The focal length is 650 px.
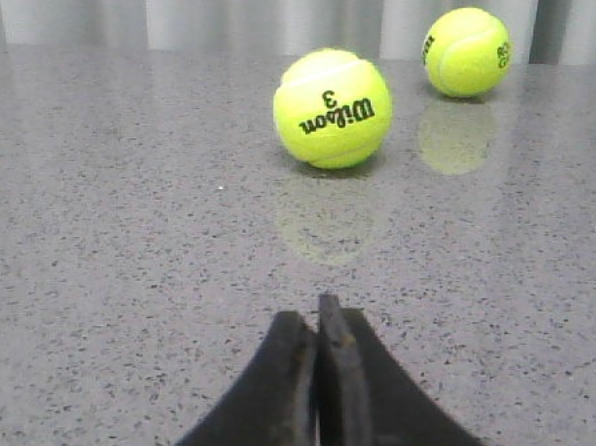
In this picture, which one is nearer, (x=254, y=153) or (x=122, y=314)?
(x=122, y=314)

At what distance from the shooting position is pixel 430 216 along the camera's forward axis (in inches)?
12.94

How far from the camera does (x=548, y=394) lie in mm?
216

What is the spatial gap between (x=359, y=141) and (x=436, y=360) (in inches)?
6.19

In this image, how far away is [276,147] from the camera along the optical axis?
412mm

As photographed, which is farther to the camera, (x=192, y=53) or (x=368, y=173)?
(x=192, y=53)

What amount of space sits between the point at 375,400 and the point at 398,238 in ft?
0.738

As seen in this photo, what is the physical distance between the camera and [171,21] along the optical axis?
62.6 centimetres

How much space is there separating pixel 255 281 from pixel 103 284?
0.202 ft

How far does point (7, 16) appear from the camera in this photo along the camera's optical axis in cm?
62.7

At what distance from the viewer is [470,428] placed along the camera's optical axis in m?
0.201

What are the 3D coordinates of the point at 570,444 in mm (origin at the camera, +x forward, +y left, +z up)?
(197, -81, -66)

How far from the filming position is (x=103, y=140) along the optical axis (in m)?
0.417

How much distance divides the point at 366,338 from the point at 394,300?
0.157 metres

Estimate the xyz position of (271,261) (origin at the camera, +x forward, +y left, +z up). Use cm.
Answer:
(28.8, 1.2, -1.7)

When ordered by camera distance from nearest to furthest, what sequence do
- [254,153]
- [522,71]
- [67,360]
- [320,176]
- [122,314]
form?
1. [67,360]
2. [122,314]
3. [320,176]
4. [254,153]
5. [522,71]

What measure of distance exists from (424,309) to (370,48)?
1.450 feet

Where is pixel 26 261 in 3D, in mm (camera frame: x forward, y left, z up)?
(286, 117, -16)

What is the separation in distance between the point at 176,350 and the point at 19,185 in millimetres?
174

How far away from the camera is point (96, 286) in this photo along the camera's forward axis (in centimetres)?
26.9

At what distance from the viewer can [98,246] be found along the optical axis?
298mm

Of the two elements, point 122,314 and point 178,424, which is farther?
point 122,314

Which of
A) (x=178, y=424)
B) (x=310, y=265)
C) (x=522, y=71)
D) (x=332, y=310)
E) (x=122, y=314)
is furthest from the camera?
(x=522, y=71)
